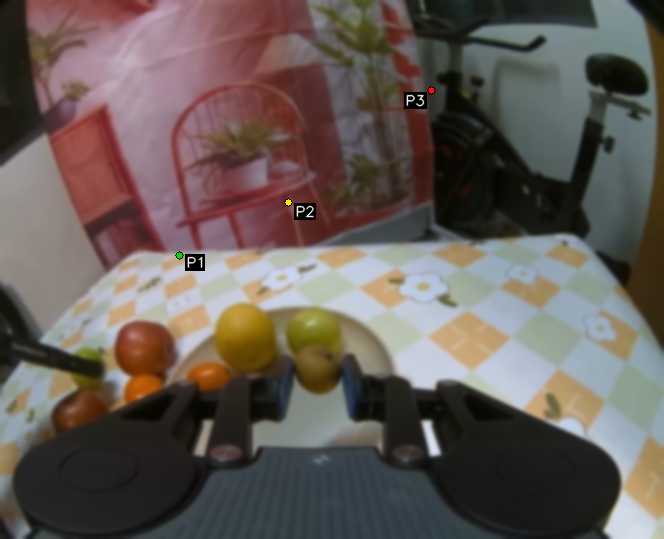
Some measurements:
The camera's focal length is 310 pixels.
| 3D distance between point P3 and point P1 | 112.8cm. |
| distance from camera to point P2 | 97.0cm. |
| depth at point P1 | 56.8cm. |
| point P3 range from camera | 100.0cm. |
